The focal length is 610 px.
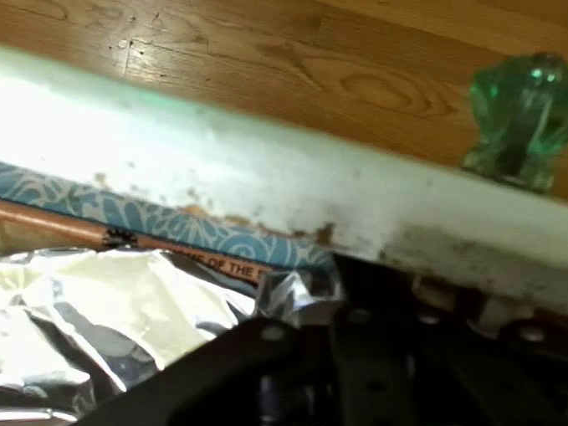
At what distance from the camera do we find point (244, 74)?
841mm

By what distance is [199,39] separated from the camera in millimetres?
831

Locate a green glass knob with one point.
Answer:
(527, 115)

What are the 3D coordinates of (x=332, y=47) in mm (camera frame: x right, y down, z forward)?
(64, -224, 843)

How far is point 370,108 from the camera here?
85.8 centimetres

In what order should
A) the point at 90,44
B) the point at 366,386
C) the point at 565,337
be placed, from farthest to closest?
the point at 90,44 → the point at 565,337 → the point at 366,386

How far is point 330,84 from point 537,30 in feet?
0.929

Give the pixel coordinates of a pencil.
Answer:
(38,217)

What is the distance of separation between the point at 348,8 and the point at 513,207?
75.2 cm

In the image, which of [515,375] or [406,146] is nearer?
[515,375]

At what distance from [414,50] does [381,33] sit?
5.1 cm

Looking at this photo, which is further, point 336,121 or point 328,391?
point 336,121

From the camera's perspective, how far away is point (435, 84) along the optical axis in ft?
2.818

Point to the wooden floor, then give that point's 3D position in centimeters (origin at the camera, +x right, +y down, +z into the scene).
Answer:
(289,28), at (0.7, -24.9, 83.6)

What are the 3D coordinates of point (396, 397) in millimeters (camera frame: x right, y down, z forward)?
(17, 28, 95)

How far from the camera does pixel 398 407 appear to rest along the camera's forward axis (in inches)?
3.66

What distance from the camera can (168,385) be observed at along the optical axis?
0.102 metres

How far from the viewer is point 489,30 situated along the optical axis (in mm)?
853

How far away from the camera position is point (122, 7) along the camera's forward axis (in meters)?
0.818

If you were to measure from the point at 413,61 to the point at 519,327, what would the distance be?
0.773 meters
